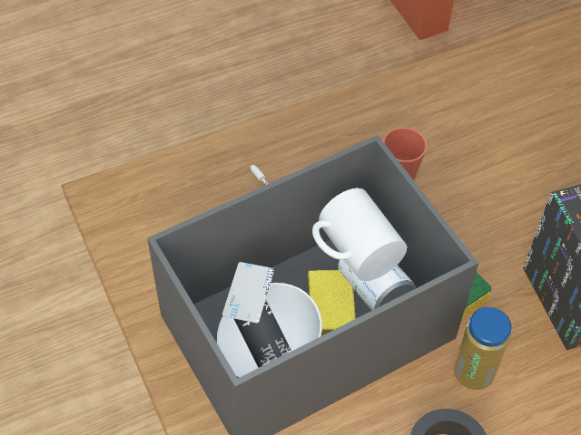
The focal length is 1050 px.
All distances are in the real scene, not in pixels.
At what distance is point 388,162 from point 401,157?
0.243m

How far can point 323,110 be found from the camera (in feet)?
6.199

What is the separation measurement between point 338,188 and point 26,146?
1392 mm

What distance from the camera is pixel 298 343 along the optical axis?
1.591m

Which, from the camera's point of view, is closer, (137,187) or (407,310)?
(407,310)

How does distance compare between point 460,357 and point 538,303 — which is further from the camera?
point 538,303

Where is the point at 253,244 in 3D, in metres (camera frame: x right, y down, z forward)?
(-0.056, 0.041, 1.611)

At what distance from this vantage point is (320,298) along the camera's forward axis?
162.0cm

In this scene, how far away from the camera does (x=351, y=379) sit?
5.020 feet

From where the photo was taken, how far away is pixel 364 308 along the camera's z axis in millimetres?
1654

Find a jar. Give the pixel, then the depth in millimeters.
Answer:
[482,348], 1472 millimeters

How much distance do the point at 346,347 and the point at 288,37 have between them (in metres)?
1.724

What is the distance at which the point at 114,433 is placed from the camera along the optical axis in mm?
2316

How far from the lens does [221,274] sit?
5.347 ft

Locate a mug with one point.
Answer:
(359,235)

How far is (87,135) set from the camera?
2793 millimetres

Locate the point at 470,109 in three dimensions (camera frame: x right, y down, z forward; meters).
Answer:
(0.325, -0.195, 1.895)

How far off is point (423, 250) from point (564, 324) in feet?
0.810
